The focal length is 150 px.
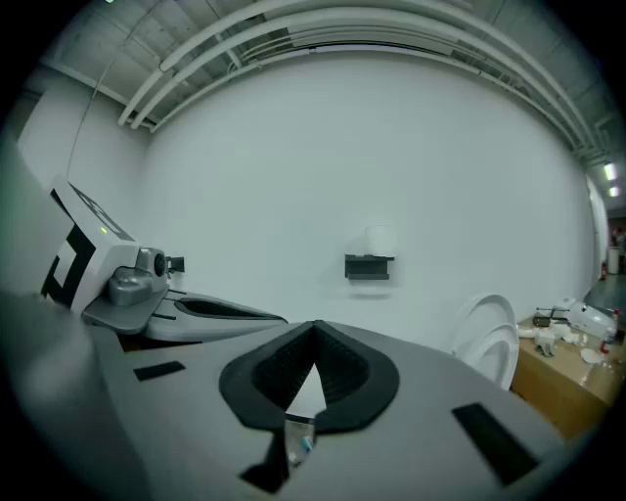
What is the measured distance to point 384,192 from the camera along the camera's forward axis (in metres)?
0.567

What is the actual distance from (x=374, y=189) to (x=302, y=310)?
0.609 meters

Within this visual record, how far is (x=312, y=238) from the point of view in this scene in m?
0.617

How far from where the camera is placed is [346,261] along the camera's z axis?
586 mm

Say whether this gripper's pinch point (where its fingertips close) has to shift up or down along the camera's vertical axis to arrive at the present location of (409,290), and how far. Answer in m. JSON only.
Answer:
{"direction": "down", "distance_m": 0.124}

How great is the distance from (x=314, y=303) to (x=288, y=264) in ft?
0.672

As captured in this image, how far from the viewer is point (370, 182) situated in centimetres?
57.7

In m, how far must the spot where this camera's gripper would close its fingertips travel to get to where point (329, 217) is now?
0.535

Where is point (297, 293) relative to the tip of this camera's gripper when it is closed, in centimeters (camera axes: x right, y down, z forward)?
(-6.3, 14.4, 52.0)

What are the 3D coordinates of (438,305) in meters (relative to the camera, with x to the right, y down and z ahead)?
(0.556, 0.257, 0.517)

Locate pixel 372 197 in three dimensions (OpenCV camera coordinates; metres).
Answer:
(0.244, -0.213, 0.576)

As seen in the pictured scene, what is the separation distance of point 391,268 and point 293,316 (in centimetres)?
47.2

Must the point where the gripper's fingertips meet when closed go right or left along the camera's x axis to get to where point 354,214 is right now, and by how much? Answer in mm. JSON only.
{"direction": "right", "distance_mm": 175}

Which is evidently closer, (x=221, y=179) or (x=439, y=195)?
(x=439, y=195)

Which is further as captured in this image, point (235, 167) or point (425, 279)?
point (235, 167)

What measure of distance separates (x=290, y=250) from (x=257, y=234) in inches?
7.13

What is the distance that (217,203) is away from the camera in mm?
706

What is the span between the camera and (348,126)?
0.590 meters

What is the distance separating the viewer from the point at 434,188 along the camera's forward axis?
1.719 ft

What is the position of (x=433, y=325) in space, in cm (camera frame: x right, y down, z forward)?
(54.6, 35.3, 51.7)

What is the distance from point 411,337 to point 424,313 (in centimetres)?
12.4

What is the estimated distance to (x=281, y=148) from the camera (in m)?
0.644

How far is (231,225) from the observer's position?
2.253 feet

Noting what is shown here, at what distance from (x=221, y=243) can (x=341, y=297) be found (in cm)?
65.2

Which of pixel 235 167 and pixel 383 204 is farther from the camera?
pixel 235 167
